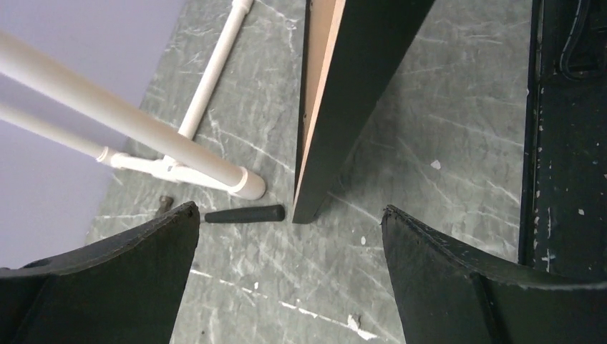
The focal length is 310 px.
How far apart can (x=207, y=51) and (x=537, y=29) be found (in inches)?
21.19

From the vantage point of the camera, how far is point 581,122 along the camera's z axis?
0.847ft

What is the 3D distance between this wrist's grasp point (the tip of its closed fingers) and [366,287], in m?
0.193

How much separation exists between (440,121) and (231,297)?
1.039 ft

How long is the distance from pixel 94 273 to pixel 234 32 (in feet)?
1.901

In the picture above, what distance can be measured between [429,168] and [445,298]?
0.249 meters

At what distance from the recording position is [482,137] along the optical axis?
29.5cm

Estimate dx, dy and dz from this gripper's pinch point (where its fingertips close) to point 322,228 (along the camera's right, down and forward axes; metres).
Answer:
(0.028, 0.044, 0.201)

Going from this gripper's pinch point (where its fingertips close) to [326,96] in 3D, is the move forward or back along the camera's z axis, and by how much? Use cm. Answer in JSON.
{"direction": "back", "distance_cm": 4.3}

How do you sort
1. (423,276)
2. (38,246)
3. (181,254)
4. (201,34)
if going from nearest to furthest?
(423,276) → (181,254) → (38,246) → (201,34)

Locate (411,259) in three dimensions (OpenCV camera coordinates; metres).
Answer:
(0.038, 0.030, 0.108)

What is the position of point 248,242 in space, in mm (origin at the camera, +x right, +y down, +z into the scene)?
(-70, 88, 397)

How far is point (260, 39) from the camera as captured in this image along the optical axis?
1.769 feet

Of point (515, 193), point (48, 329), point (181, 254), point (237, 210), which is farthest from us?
point (237, 210)

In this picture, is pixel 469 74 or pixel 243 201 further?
pixel 243 201

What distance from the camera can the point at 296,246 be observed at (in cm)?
35.9

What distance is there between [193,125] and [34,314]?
19.70 inches

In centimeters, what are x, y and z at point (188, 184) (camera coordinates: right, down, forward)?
(-18.5, 1.7, 50.1)

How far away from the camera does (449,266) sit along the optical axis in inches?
3.17

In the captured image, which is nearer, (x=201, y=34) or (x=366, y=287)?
(x=366, y=287)

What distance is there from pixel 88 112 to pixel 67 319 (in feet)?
0.729

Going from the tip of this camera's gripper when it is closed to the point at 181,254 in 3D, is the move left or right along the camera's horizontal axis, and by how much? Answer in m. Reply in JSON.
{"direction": "left", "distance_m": 0.044}

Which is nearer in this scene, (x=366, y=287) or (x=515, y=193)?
(x=515, y=193)

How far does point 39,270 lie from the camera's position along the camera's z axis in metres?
0.069

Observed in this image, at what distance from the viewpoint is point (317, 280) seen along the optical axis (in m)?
0.331

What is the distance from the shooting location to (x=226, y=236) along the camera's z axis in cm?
42.0

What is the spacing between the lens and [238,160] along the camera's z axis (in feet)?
1.511
